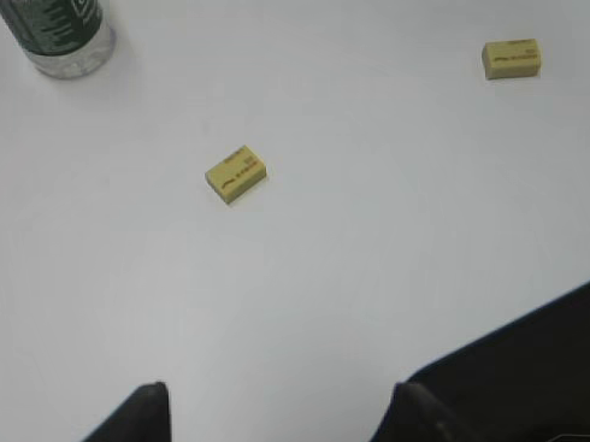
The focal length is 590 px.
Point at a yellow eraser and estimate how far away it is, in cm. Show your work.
Position in the image: (243, 169)
Edge pixels: (216, 189), (258, 157)
Size in pixels = sqrt((258 - 216)**2 + (189 - 157)**2) = 53 px
Real size ~ 3.3 cm
Distance from the camera = focal length * real size / size in pixels = 590 * 3.3 / 53 = 36.7 cm
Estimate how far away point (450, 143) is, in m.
0.37
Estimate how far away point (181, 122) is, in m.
0.39
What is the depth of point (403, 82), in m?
0.39
